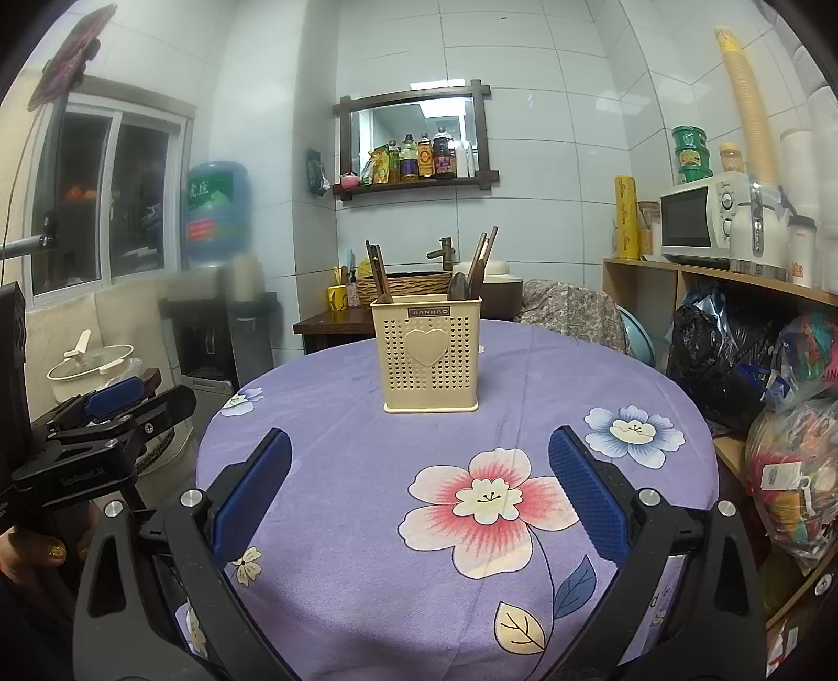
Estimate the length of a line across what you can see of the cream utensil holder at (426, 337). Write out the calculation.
Real size ≈ 13.1 cm
Edge pixels: (379, 354), (478, 352)
Apparent size = √((478 - 379)² + (354 - 352)²) = 99 px
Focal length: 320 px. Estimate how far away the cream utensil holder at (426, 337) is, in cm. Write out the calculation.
Depth = focal length · real size / apparent size = 320 · 13.1 / 99 = 42.3 cm
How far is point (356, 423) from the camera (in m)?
0.420
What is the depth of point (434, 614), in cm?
15.4
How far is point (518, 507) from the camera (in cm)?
25.1
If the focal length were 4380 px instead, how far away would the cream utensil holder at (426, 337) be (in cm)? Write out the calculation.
Depth = focal length · real size / apparent size = 4380 · 13.1 / 99 = 579.6 cm
